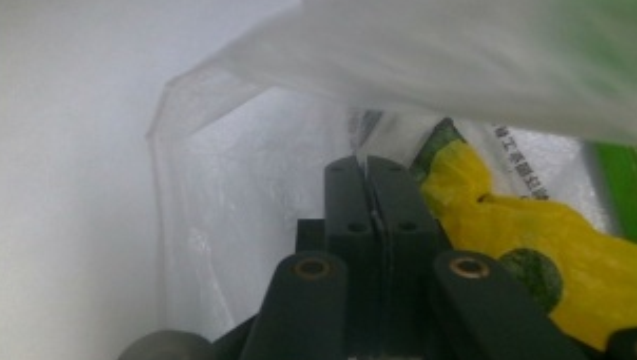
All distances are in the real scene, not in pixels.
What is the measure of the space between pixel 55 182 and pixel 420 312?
115 mm

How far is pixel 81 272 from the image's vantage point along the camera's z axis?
0.125 metres

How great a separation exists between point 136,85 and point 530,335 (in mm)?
132

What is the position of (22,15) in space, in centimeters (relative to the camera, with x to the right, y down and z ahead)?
(-10.6, -5.9, 16.2)

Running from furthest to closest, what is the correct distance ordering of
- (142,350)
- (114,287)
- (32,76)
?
1. (32,76)
2. (114,287)
3. (142,350)

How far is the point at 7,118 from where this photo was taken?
0.483 feet

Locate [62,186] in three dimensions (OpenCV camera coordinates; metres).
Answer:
(-0.076, 0.002, 0.135)

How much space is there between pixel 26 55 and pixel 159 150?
0.073 metres

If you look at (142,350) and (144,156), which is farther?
(144,156)

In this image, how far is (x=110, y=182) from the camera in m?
0.134

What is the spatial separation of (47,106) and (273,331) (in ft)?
0.419

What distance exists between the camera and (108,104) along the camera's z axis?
0.144 m

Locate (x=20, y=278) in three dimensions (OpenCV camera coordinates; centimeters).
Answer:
(-8.2, 2.7, 12.7)

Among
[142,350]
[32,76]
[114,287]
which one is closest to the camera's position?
[142,350]

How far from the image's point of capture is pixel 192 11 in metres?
0.153

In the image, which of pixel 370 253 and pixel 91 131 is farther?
pixel 91 131

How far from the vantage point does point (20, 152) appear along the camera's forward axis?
0.142 meters

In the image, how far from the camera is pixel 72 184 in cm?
13.5

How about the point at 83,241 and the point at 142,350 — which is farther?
the point at 83,241

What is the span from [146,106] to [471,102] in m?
0.096

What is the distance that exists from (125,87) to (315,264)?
4.14 inches

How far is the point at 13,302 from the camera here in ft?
0.409

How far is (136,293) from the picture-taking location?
122 mm
